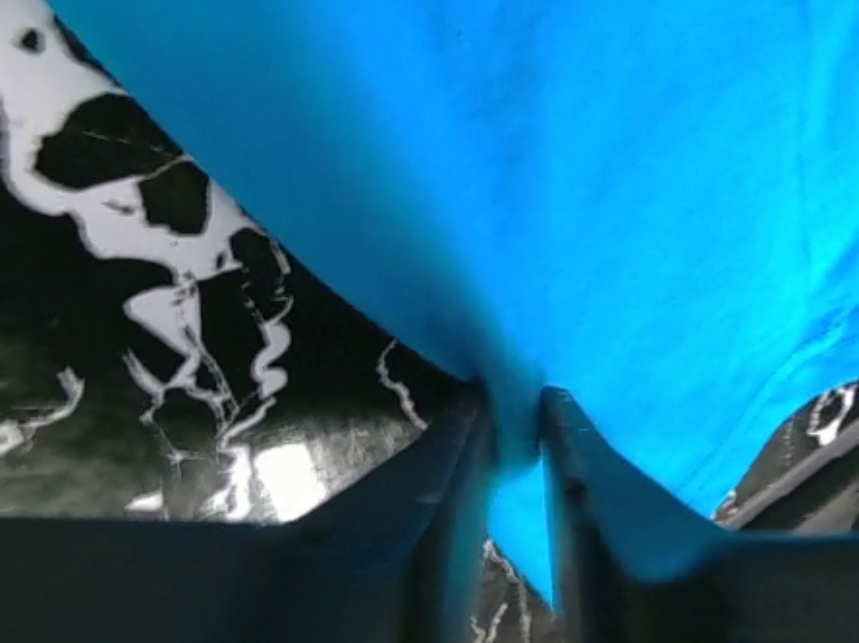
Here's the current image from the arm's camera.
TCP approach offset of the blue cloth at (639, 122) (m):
0.034
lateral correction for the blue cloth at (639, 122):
right
